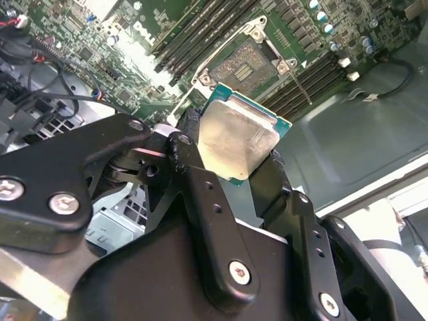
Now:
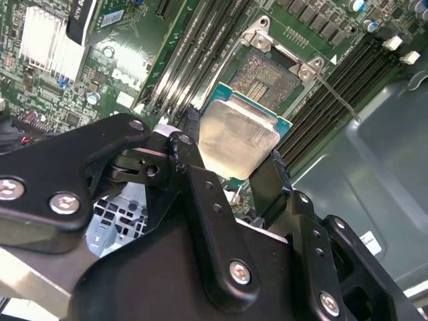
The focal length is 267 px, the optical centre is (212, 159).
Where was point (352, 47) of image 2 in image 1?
[318, 58]
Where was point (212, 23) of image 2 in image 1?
[225, 8]
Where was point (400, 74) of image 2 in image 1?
[345, 88]
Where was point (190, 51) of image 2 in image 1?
[202, 26]
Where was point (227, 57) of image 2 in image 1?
[229, 39]
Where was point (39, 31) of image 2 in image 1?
out of view
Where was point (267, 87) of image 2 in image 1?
[252, 71]
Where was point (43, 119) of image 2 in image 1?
[58, 46]
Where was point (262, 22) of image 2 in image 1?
[261, 20]
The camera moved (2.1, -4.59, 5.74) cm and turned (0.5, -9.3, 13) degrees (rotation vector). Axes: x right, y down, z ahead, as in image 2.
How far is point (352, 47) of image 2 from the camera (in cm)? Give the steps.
In image 1: (318, 58)
Lens distortion: small
With the camera's turn undone = (318, 58) rotated by (-0.5, 9.3, -13) degrees = (343, 25)
Parallax in y = 25 − 47 = -22 px
Pixels from centre = 25 − 159 = -134 px
Depth = (focal length × move down − pixels from centre × move ahead) ÷ parallax = (267 × (-4.59) − (-134) × 5.74) ÷ (-22) = (-1225.53 − (-769.16)) ÷ (-22) = -456.37 ÷ (-22) = 20.7 cm
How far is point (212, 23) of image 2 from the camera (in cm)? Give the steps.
In image 1: (225, 8)
Lens distortion: small
With the camera's turn undone = (225, 8) rotated by (-0.5, 9.3, -13) degrees = (234, 5)
Parallax in x = 234 − 212 = 22 px
Pixels from centre = 234 − 212 = 22 px
Depth = (focal length × move right − pixels from centre × move ahead) ÷ parallax = (267 × 2.1 − 22 × 5.74) ÷ 22 = (560.7 − 126.28) ÷ 22 = 434.42 ÷ 22 = 19.7 cm
